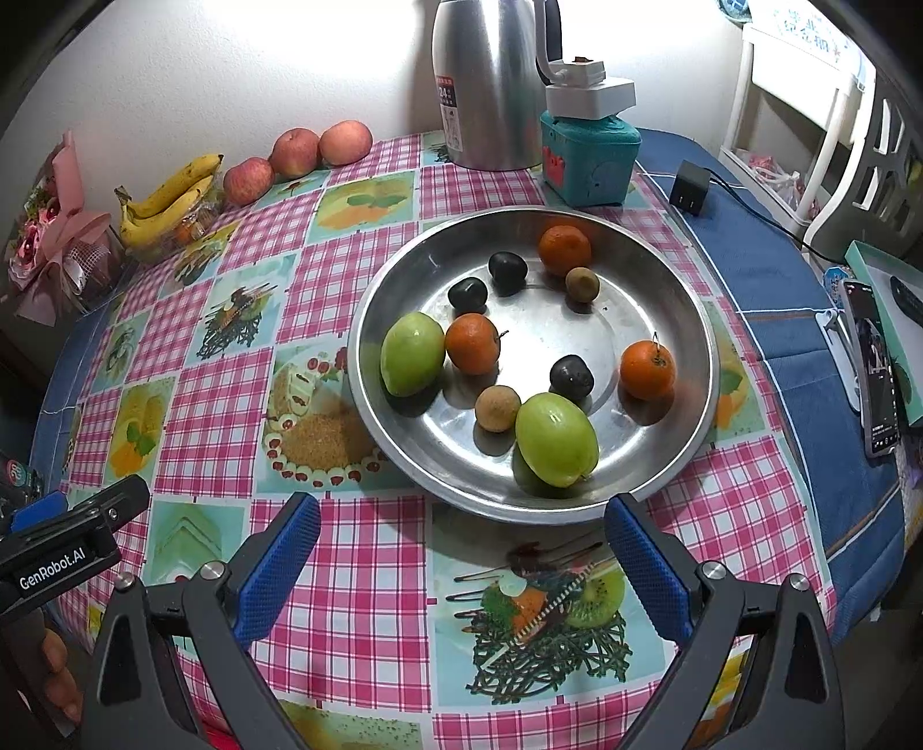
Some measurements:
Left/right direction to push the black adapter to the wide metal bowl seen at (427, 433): left.
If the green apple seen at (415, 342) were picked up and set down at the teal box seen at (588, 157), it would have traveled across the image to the right.
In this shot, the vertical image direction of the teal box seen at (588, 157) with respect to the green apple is up.
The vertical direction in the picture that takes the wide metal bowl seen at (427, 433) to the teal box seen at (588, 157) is up.
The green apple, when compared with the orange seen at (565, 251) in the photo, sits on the left.
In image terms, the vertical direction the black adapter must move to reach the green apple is down.
